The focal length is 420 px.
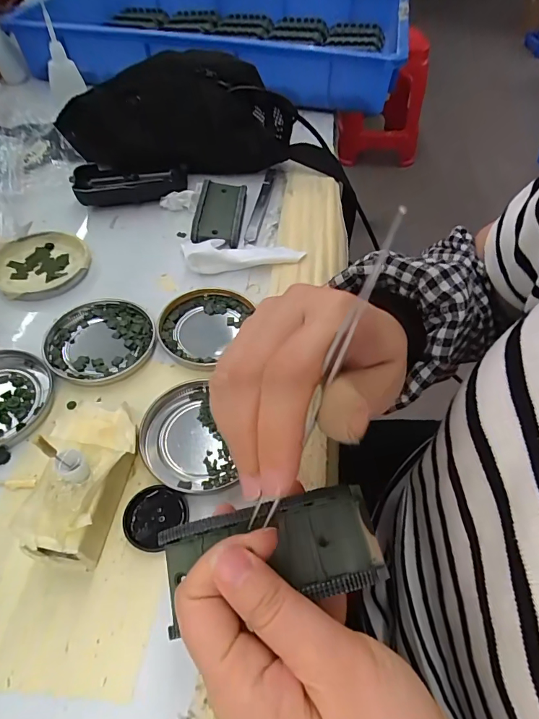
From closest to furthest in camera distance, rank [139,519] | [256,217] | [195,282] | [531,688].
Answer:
[531,688] < [139,519] < [195,282] < [256,217]

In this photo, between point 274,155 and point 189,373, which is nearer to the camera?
point 189,373

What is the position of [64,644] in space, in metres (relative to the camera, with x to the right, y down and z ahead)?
(-0.100, 0.139, 0.204)

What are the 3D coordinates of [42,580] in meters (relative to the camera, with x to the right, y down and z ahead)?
(-0.119, 0.116, 0.219)

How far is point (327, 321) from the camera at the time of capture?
0.156 m

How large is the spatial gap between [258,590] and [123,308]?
248 mm

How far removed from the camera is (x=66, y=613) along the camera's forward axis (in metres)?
0.212

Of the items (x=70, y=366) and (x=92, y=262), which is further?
(x=92, y=262)

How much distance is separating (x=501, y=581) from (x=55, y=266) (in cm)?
38.9

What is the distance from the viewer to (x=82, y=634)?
207 millimetres

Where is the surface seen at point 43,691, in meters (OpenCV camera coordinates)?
(-0.105, 0.154, 0.193)

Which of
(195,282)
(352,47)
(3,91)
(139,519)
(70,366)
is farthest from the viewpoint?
(352,47)

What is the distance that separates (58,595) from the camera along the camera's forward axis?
0.708ft

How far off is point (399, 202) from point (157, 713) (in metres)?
2.329

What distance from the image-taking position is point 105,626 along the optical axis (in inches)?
8.26

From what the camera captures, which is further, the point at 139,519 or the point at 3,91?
the point at 3,91

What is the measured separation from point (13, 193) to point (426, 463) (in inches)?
17.68

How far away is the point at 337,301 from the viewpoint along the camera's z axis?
16.2 centimetres

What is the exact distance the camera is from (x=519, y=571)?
0.550 ft

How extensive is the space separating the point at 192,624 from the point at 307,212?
0.369 meters

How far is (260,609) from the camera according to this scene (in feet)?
0.500

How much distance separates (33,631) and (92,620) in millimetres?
27

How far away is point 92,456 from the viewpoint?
0.754 ft
